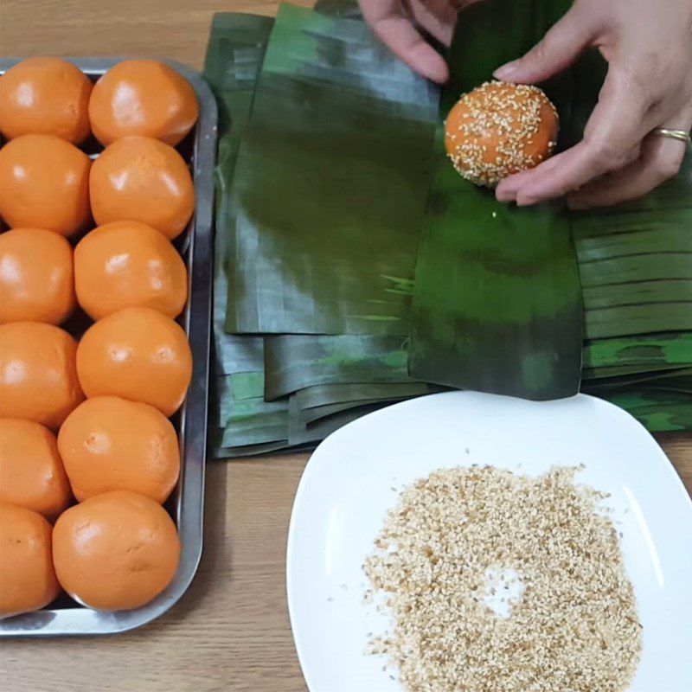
**Question:** How wide is the orange dough ball at [115, 550] from the gripper's point of view in centimetres?
**Answer:** Approx. 6.4 centimetres.

**Question:** please estimate depth for the orange dough ball at [115, 550]
Answer in centimetres.
**Answer:** Approx. 58.3 centimetres.

